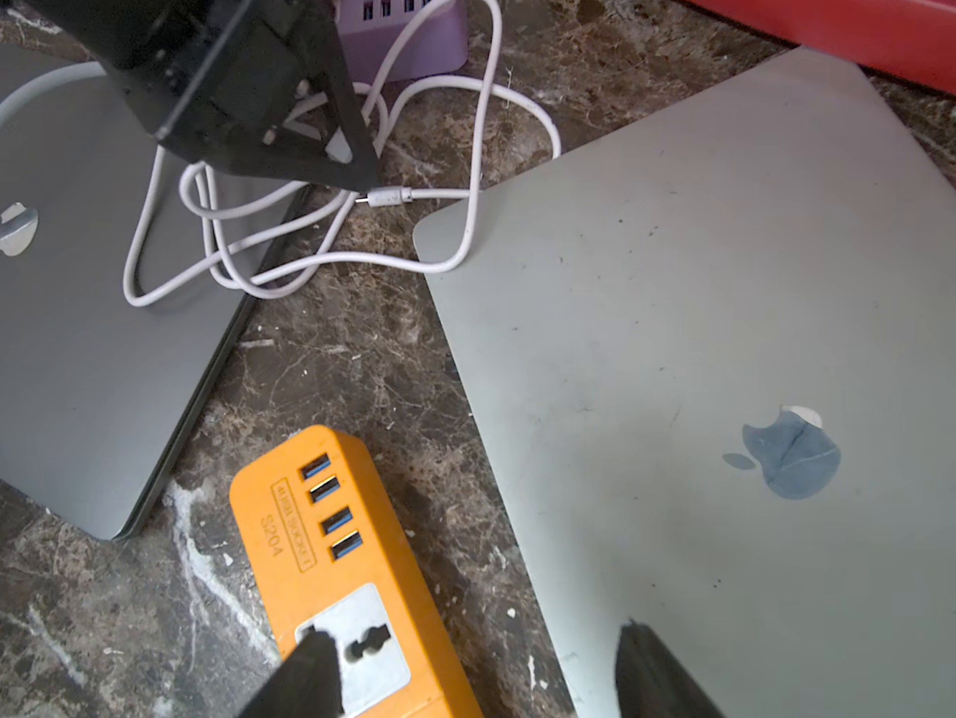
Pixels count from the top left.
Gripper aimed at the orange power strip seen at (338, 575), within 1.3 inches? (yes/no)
No
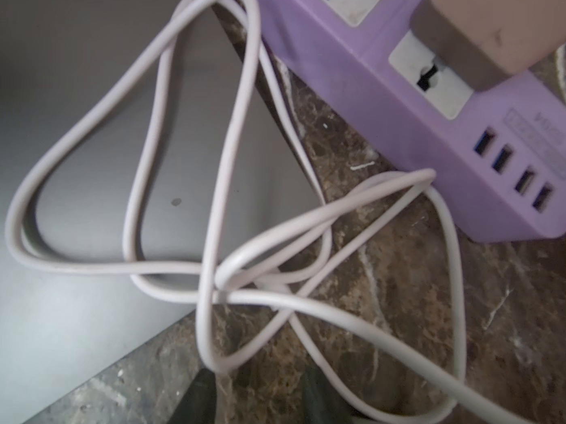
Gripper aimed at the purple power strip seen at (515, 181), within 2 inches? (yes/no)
No
